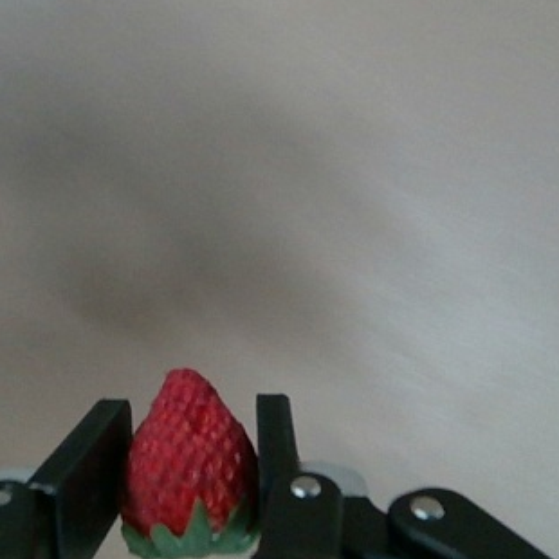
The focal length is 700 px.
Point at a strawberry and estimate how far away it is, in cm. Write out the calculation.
Location: (190, 466)
Opposite edges: (189, 370), (189, 556)
Size in pixels = 556 - 370 = 186 px
True size ~ 3.4 cm
Depth = focal length * true size / size in pixels = 700 * 3.4 / 186 = 12.8 cm
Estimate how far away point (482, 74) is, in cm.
23.1
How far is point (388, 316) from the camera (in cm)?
23.1
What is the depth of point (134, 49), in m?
0.242
